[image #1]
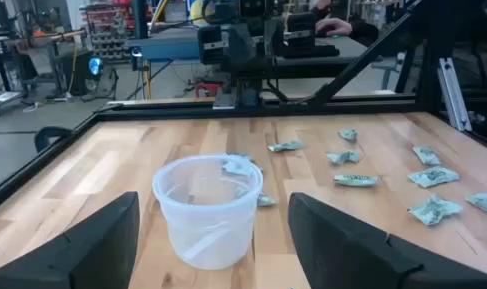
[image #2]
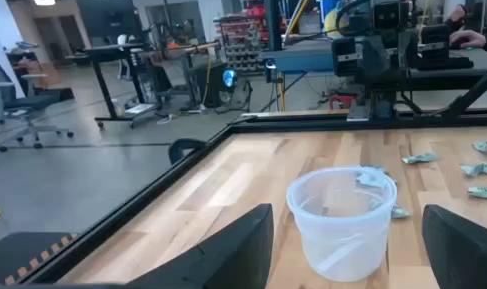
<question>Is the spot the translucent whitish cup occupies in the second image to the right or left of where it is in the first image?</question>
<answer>right</answer>
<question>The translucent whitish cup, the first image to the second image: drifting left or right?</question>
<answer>right</answer>
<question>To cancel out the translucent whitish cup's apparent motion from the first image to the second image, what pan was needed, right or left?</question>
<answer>right</answer>
